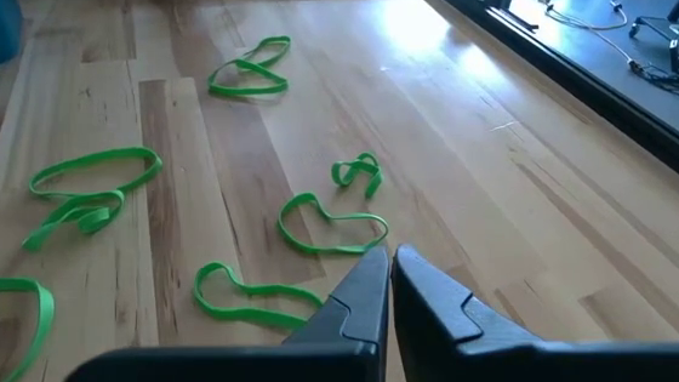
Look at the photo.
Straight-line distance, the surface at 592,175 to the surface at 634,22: 152 inches.
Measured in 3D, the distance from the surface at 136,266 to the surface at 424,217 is 7 inches.
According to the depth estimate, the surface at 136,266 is 8 inches from the camera.
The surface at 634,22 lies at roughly 124 inches from the camera.
